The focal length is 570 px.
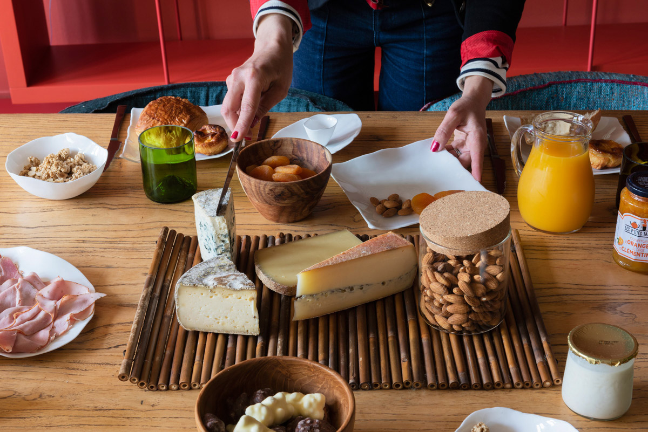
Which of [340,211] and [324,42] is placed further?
[324,42]

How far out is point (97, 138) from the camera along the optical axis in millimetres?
1529

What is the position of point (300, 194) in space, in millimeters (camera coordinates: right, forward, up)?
(-46, 1110, 41)

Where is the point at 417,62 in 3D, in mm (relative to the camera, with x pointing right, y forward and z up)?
(299, 1816, 491)

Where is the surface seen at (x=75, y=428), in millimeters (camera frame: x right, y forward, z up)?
(-320, 735, -275)

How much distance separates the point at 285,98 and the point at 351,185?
65 centimetres

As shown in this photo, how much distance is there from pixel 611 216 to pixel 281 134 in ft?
2.64

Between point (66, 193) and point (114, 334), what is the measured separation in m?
0.48

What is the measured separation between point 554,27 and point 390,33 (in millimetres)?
2065

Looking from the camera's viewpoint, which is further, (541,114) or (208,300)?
(541,114)

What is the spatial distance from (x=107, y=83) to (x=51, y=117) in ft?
5.04

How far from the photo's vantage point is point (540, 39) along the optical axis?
3.21m

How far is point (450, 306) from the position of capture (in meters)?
0.85

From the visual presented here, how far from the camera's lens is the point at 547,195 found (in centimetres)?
107

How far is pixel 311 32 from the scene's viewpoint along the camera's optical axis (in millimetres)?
1831

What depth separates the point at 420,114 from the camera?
1.62 metres

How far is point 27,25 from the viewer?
3119mm

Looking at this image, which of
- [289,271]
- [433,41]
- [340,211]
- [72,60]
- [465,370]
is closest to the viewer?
[465,370]

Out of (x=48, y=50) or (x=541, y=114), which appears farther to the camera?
(x=48, y=50)

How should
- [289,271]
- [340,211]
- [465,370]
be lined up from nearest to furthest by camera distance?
[465,370] < [289,271] < [340,211]

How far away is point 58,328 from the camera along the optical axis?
88cm

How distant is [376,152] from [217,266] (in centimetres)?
59

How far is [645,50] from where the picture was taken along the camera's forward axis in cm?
297
